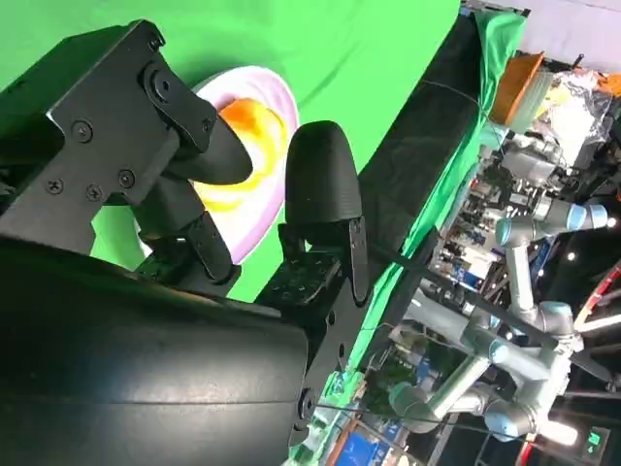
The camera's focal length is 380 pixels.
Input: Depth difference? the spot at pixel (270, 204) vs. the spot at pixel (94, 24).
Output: 204 mm farther.
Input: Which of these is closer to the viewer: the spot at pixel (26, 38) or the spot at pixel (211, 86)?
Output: Closer: the spot at pixel (26, 38)
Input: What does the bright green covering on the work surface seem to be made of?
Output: It seems to be made of fabric.
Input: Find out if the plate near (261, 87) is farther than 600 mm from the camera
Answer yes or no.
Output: No.
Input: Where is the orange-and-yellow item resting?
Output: It is on a pale pinkish-white plate.
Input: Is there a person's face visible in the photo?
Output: No, none is visible.
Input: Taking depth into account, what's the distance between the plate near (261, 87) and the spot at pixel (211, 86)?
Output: Approximately 65 mm.
